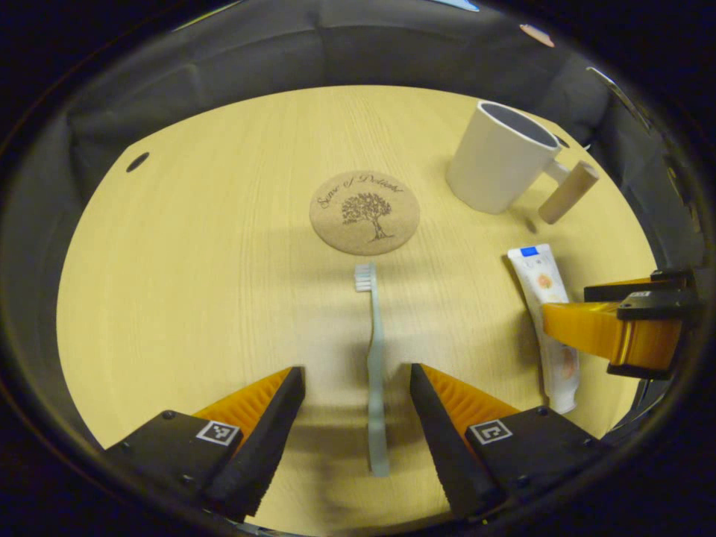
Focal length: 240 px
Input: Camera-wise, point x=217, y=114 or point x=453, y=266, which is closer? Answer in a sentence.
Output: It's point x=453, y=266.
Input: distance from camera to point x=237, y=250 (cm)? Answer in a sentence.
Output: I'd estimate 18.9 cm.
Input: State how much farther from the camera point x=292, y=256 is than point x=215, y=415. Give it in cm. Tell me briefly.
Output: Estimated 11.0 cm.
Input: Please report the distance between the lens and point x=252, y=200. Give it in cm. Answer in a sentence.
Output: It's 21.3 cm away.
